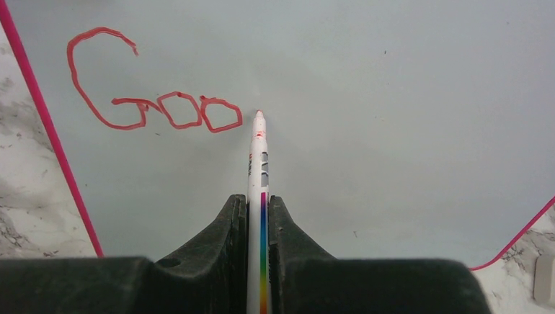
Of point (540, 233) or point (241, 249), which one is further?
point (540, 233)

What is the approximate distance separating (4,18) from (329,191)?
9.18 inches

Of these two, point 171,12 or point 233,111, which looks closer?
point 171,12

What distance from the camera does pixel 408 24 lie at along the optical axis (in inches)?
7.11

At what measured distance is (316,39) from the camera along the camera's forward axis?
0.18m

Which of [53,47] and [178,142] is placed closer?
[53,47]

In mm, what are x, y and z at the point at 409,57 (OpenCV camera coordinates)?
(80, -61, 193)

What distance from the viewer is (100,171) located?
0.22 meters

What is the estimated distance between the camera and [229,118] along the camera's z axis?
0.21m

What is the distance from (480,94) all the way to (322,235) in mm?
171

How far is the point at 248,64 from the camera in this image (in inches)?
7.31

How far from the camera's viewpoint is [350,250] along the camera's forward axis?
0.32 meters

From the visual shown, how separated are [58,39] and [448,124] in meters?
0.25

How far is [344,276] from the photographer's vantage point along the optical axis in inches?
1.32

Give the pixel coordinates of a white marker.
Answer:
(259, 158)

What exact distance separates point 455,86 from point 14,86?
1.460 feet

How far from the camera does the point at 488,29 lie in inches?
7.35

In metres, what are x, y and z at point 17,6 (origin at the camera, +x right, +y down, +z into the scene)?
(-0.132, -0.077, 0.156)
